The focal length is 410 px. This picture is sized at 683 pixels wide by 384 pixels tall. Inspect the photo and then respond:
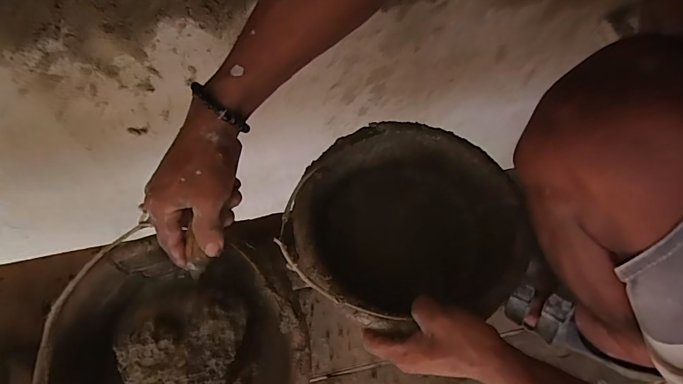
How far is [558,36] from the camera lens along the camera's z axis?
950 mm

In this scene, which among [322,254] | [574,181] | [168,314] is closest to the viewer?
[574,181]

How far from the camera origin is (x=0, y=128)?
755 mm

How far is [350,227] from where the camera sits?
0.551 metres

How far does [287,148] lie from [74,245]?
2.624 ft

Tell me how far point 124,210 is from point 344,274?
3.063 feet

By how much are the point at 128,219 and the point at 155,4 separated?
844mm

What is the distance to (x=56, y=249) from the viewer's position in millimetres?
1302

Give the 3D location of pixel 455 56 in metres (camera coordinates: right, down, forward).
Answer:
(0.256, -0.305, 0.915)

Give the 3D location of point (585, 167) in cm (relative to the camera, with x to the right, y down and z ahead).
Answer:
(14.4, -1.5, 24.1)

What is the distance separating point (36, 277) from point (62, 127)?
0.364 meters

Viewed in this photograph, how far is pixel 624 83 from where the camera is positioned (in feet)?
0.756

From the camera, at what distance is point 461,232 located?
1.774 feet

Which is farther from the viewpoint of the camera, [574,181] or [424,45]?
[424,45]

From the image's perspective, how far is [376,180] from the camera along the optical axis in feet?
1.766

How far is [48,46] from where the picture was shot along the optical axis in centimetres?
63.5

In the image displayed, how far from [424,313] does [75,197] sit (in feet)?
3.409

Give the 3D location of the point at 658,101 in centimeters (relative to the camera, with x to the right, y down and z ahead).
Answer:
(17.1, -4.9, 22.0)

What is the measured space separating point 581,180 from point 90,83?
778 mm

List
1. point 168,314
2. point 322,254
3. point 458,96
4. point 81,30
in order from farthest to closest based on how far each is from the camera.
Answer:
point 458,96 → point 81,30 → point 322,254 → point 168,314

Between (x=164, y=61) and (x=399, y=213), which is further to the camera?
(x=164, y=61)

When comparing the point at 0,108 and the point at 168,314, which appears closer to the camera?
the point at 168,314

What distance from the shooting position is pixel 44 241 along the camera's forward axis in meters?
1.252
